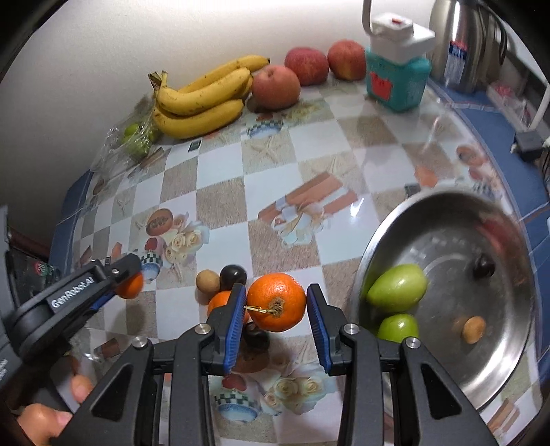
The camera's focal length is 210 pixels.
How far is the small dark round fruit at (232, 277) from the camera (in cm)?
20.2
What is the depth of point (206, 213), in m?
0.245
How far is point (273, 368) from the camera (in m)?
0.168
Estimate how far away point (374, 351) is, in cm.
6.1
